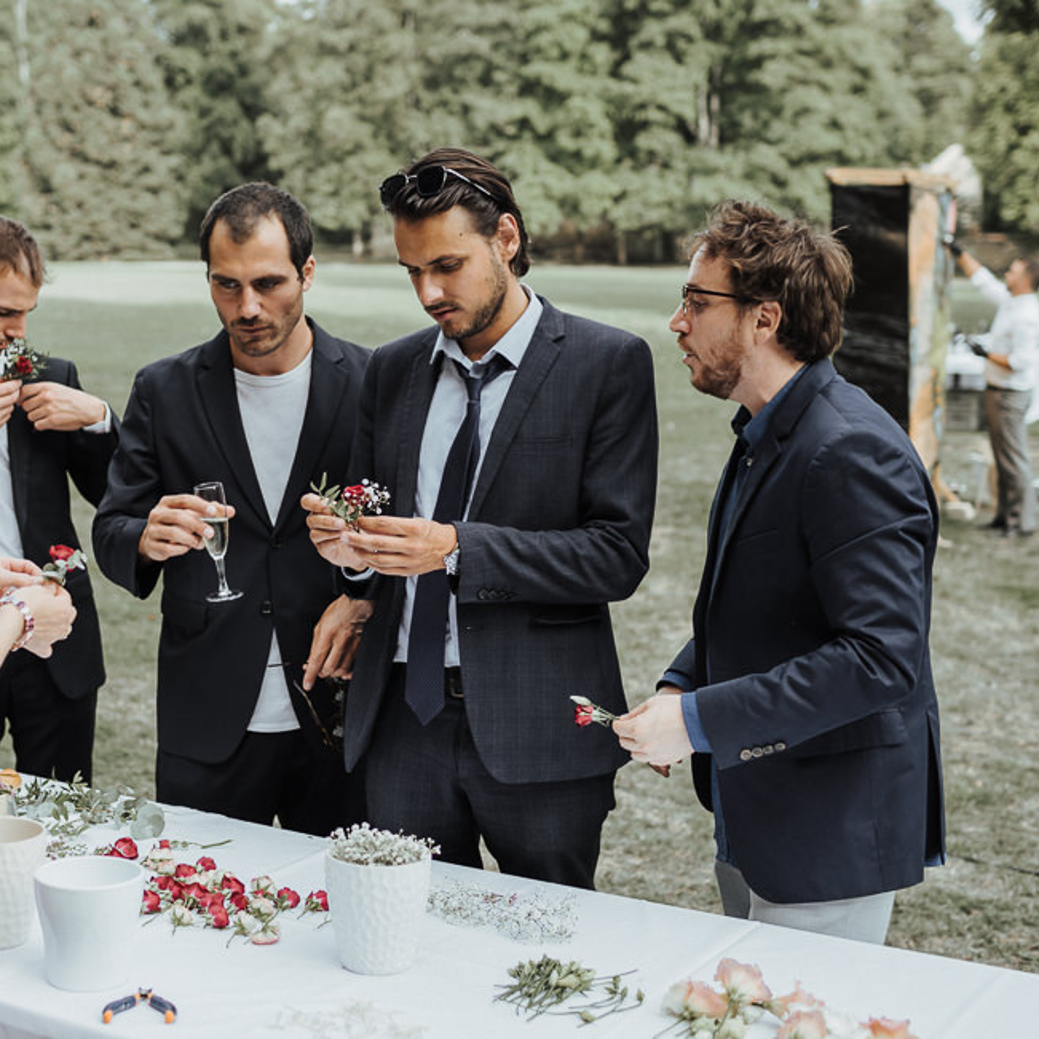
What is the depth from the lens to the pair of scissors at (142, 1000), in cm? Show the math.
Edge pixels: (102, 1008), (176, 1008)
Actual size parallel to the image plane: about 10.5 cm
Size in the image = 176 - 102 = 74 px
Focal length: about 1320 px
Depth = focal length * actual size / size in the image = 1320 * 10.5 / 74 = 187.3 cm
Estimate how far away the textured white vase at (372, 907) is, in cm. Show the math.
Edge pixels: (378, 864), (378, 976)
Actual size parallel to the image plane: about 16.4 cm
Size in the image = 976 - 864 = 112 px
Depth = focal length * actual size / size in the image = 1320 * 16.4 / 112 = 193.3 cm
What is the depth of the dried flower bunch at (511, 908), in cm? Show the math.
Edge pixels: (428, 903), (576, 923)
Actual size parallel to the image plane: about 24.5 cm
Size in the image = sqrt((576 - 428)^2 + (923 - 903)^2) = 149 px
Depth = focal length * actual size / size in the image = 1320 * 24.5 / 149 = 217.0 cm
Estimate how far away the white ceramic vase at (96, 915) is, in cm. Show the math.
Edge pixels: (89, 856), (89, 992)
Actual size parallel to the image plane: about 19.8 cm
Size in the image = 992 - 856 = 136 px
Depth = focal length * actual size / size in the image = 1320 * 19.8 / 136 = 192.2 cm
